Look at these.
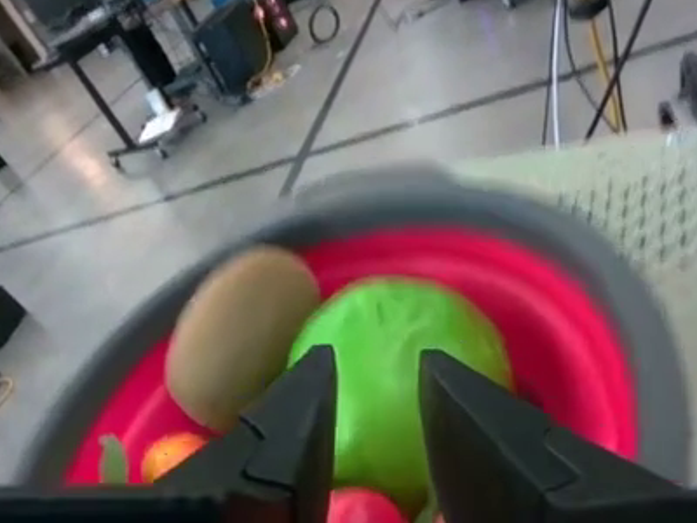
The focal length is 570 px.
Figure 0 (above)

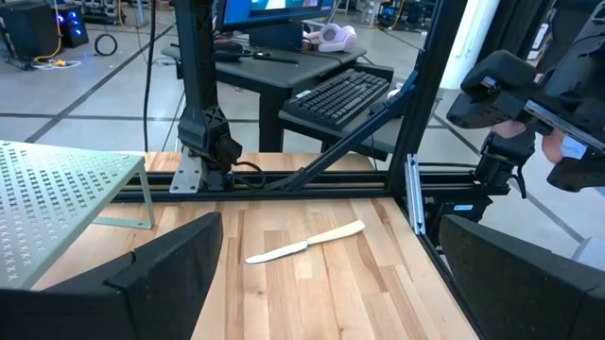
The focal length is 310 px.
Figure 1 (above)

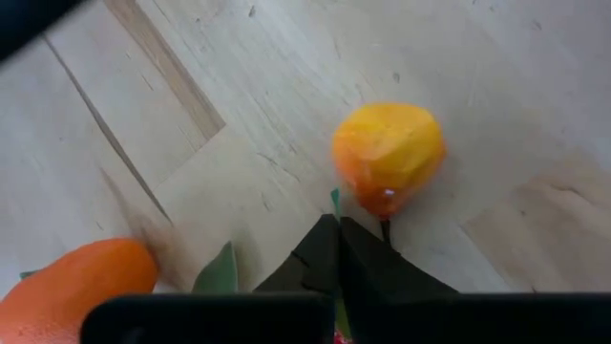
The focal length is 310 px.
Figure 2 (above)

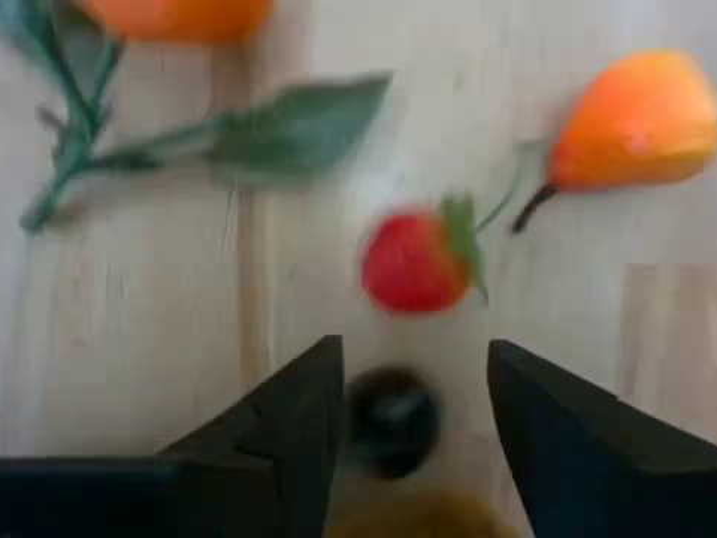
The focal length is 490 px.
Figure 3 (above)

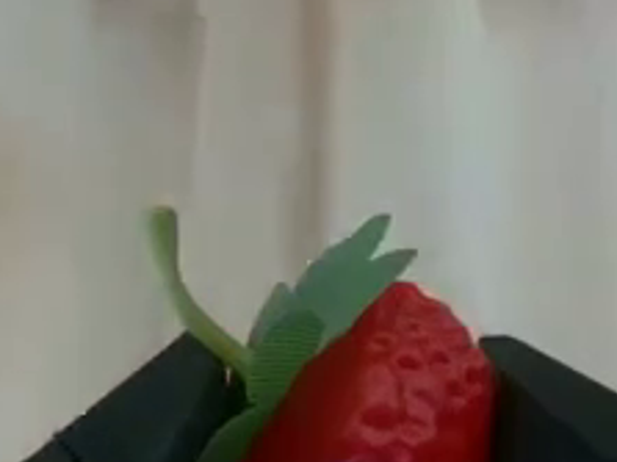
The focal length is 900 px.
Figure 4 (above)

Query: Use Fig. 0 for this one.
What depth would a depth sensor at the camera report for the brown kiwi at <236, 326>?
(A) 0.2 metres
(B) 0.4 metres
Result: (A)
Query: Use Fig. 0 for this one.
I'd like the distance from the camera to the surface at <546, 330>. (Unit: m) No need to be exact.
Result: 0.2 metres
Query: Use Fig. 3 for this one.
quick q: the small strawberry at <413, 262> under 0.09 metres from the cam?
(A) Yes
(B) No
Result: (B)
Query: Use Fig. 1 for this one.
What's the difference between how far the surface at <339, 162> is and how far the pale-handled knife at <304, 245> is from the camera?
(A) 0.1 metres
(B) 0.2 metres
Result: (B)
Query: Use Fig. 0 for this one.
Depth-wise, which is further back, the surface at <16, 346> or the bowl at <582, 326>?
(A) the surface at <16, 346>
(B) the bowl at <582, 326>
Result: (A)
